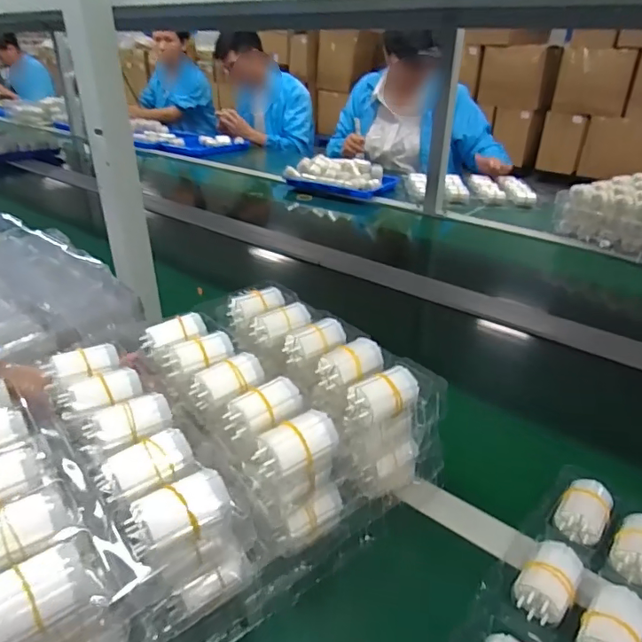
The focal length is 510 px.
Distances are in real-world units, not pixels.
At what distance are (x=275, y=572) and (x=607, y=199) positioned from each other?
41.02 inches

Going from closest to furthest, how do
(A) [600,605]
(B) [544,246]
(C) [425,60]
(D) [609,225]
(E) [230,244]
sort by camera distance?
(A) [600,605] → (D) [609,225] → (B) [544,246] → (E) [230,244] → (C) [425,60]

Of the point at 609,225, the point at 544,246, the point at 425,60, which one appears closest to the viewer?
the point at 609,225

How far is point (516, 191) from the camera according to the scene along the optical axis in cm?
139.2

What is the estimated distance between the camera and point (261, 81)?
6.960 feet

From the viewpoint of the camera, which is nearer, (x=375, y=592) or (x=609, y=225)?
(x=375, y=592)

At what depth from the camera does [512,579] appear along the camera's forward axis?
41.8cm

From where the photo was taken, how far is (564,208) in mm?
1168

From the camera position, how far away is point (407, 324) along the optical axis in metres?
1.423

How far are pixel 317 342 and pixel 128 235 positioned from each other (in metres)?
0.330

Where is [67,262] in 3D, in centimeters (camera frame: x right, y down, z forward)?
(-33.7, -7.7, 67.6)

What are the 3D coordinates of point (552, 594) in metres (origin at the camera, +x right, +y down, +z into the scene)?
(0.179, 0.211, 0.393)

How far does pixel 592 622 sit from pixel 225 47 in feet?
7.062

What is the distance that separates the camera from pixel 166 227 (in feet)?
4.376

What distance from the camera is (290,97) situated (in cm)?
203.3

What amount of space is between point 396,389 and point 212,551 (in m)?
0.187

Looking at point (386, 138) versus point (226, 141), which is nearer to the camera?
point (386, 138)

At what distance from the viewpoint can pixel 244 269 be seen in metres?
1.429

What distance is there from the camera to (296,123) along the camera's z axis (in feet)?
6.720

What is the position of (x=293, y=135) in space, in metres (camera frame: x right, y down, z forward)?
(-0.113, -0.751, 2.055)

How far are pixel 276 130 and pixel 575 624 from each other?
198.8cm

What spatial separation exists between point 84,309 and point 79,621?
39.9cm

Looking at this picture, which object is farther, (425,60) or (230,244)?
(425,60)
